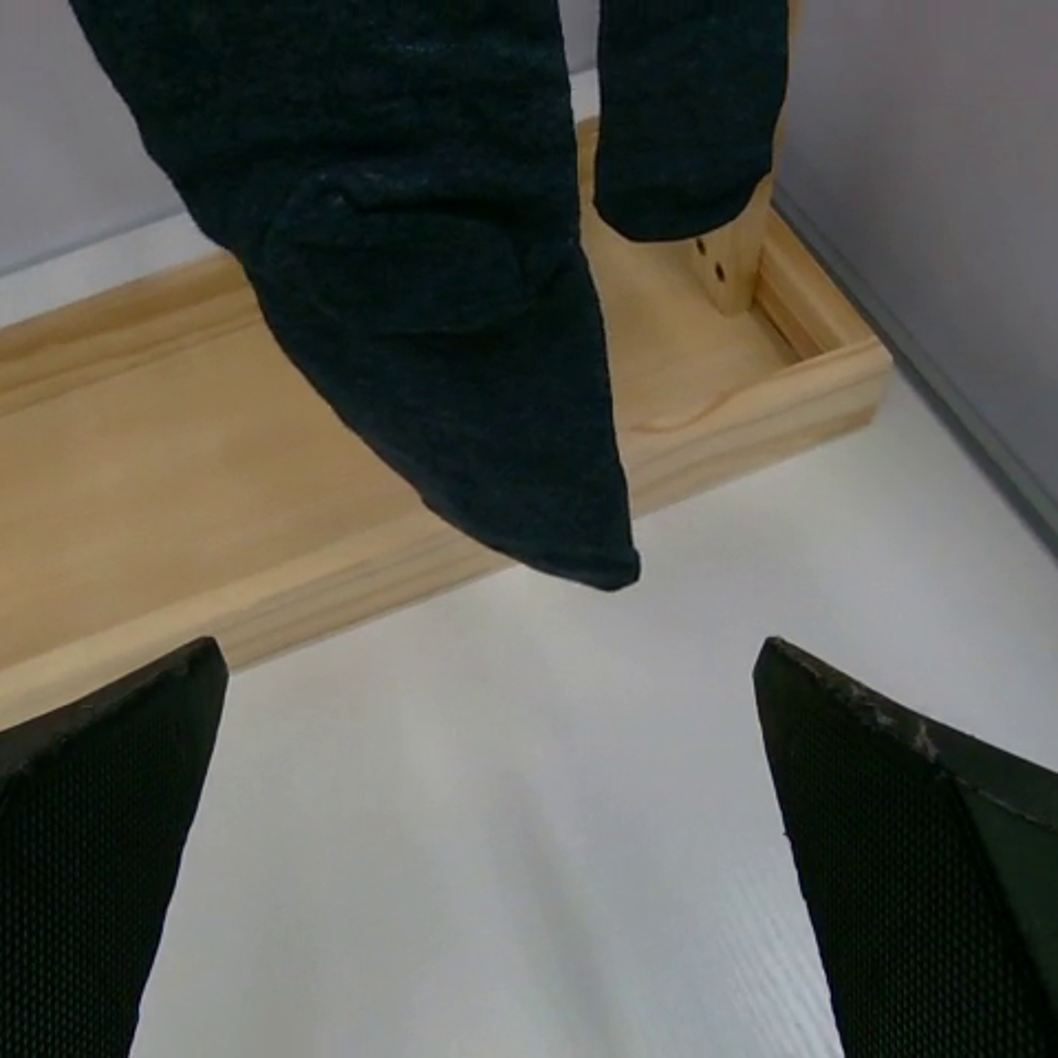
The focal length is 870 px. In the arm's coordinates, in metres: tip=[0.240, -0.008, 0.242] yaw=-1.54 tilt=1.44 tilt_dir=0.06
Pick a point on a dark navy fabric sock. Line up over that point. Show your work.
Dark navy fabric sock: at (691, 67)
Going straight down, the gripper lands at: (581, 897)
Error right in the picture ≈ 0.062 m
Error up in the picture ≈ 0.230 m
Picture right, in the arm's axes = (cos(yaw), sin(yaw)) = (cos(-1.54), sin(-1.54)) = (0.031, -1.000)
Picture up, in the arm's axes = (-sin(yaw), cos(yaw)) = (1.000, 0.031)
Move = error right · picture right + error up · picture up = 0.062 · (0.031, -1.000) + 0.230 · (1.000, 0.031) = (0.232, -0.055) m
Target = tip + move = (0.240, -0.008) + (0.232, -0.055) = (0.472, -0.063) m
Length of the move = √(0.232² + (-0.055)²) = 0.238 m
Lined up before the move (within 0.02 m)? 0.238 ≥ 0.02, so no
